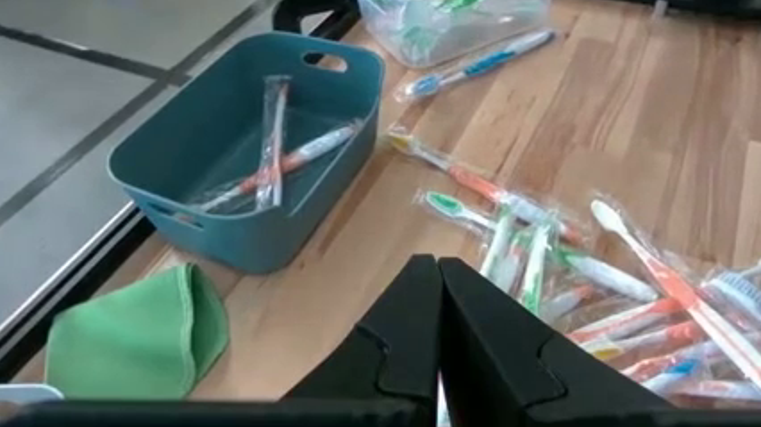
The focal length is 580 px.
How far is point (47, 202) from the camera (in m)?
1.763
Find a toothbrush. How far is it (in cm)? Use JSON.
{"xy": [749, 360], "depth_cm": 32.2}
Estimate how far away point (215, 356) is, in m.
0.377
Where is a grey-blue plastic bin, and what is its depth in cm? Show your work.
Position in the image: (190, 150)
Endpoints: (164, 237), (374, 54)
Apparent size = √((374 - 164)² + (237 - 54)²) = 279 px
Actual size ≈ 21.8 cm
Depth = focal length · actual size / apparent size = 580 · 21.8 / 279 = 45.3 cm
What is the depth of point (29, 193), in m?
1.806
